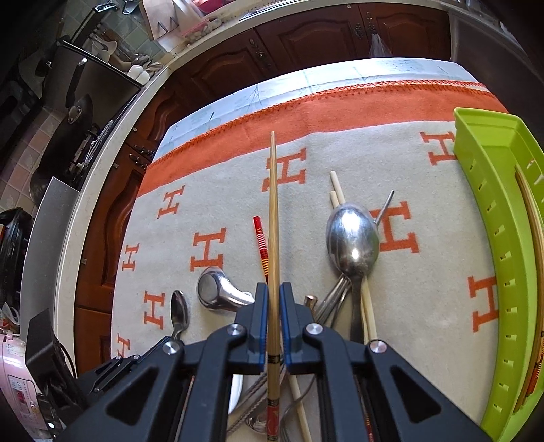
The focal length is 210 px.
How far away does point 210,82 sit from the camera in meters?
0.620

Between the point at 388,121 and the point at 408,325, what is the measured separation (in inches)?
7.89

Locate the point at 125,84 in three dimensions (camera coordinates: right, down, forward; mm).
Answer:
(-542, -550, 464)

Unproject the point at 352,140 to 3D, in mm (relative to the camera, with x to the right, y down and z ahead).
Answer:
(81, -96, 187)

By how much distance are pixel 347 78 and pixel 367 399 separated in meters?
0.356

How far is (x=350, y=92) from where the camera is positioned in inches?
8.33

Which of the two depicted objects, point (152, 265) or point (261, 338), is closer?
point (261, 338)

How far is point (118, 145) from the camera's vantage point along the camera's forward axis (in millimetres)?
365

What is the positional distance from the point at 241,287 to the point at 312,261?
0.067 metres

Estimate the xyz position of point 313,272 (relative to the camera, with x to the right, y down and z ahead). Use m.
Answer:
(0.032, 0.030, 0.159)

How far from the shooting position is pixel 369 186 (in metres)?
0.164

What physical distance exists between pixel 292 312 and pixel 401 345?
95 mm

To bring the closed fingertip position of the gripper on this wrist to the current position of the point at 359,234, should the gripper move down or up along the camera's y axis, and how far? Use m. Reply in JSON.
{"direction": "up", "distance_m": 0.037}

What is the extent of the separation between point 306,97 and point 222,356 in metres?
0.292

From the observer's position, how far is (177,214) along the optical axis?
0.253m

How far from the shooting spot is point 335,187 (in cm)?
17.4

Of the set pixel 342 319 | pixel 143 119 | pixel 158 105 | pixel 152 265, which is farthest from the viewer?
pixel 158 105

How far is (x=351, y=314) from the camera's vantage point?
134 mm

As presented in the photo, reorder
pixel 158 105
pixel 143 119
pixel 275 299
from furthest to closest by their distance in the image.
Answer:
1. pixel 158 105
2. pixel 143 119
3. pixel 275 299

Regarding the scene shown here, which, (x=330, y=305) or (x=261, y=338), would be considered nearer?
(x=261, y=338)

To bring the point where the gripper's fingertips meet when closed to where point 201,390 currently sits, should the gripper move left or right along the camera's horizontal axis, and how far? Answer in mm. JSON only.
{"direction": "left", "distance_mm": 22}

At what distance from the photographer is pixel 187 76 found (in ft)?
1.883

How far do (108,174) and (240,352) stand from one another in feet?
1.627

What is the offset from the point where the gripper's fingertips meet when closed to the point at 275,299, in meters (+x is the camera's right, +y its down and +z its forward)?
(0.001, 0.000, -0.015)

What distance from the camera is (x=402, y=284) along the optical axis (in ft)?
0.418

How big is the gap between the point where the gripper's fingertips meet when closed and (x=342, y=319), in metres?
0.055
